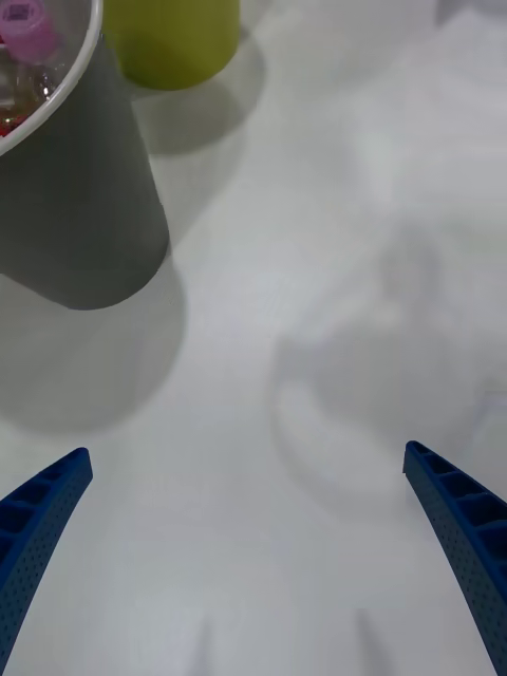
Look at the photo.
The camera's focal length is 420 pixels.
Input: Quick one: depth of the spot at (417, 311) (centimeters)?
Output: 39.4 cm
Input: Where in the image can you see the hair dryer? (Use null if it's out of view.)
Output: null
Input: Point to a green bin, then give the depth in centimeters. (Use null if it's out of view.)
Output: (170, 42), 43.4 cm
Input: What's the spatial distance between the spot at (236, 325) and the gray bin @ (79, 212) (centimeters)? (Use null if it's out of view.)
Output: 17.6 cm
Input: How far from the camera would you say the spot at (57, 613) is (centimeters)?
Output: 34.6 cm
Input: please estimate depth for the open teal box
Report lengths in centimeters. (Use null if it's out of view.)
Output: null
